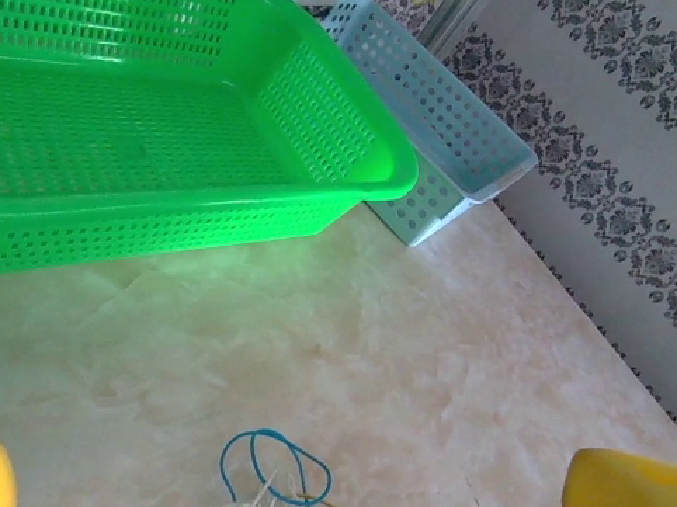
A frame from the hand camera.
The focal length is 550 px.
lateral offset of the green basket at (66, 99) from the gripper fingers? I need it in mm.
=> left by 174 mm
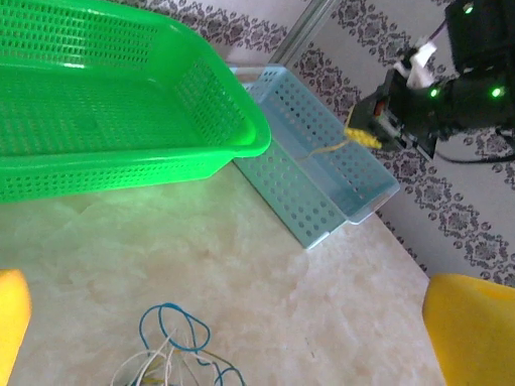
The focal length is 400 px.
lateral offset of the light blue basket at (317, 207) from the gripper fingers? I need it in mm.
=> right by 116 mm
